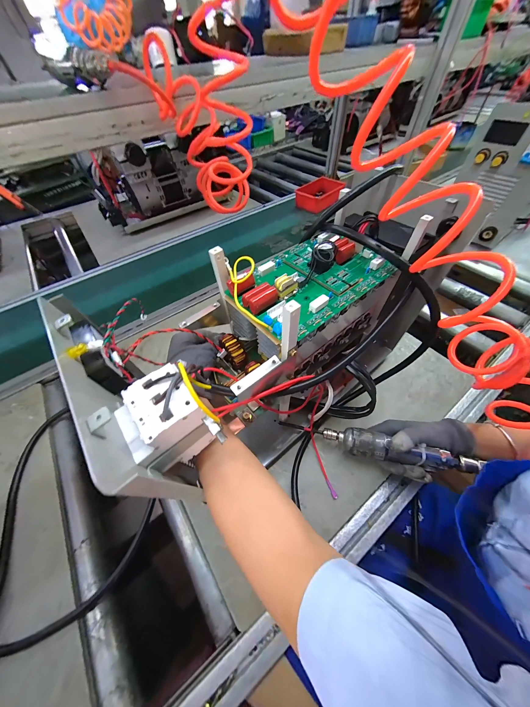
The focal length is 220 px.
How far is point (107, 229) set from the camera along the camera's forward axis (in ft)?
2.932

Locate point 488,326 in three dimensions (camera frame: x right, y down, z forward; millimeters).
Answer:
(277, -33, 276)

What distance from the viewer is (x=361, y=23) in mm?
624

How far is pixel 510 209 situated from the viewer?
67.1cm

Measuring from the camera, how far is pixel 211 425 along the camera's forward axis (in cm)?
18.2

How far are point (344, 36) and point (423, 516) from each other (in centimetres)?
113.6

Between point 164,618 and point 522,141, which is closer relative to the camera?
point 522,141

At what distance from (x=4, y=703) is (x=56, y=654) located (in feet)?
0.159

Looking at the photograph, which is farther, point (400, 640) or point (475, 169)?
point (475, 169)

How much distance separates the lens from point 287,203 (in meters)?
0.965

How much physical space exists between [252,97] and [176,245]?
1.678 ft

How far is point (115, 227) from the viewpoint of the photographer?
0.896 m

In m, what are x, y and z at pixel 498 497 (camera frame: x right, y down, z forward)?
(0.262, 0.162, 0.251)

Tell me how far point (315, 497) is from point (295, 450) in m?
0.076

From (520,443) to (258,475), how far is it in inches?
16.38

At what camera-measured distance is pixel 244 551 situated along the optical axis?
0.624 feet

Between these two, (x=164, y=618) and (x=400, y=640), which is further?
(x=164, y=618)

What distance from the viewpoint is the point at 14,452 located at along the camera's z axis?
42.9 cm

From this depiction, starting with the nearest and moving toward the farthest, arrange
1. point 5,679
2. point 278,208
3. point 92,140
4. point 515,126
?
point 5,679 < point 92,140 < point 515,126 < point 278,208

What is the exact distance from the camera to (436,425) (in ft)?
1.139

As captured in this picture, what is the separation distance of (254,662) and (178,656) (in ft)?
1.701

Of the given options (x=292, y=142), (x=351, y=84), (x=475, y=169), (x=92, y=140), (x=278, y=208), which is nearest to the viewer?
(x=351, y=84)

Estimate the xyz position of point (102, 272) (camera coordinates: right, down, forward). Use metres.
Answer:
(-0.549, -0.274, 0.757)
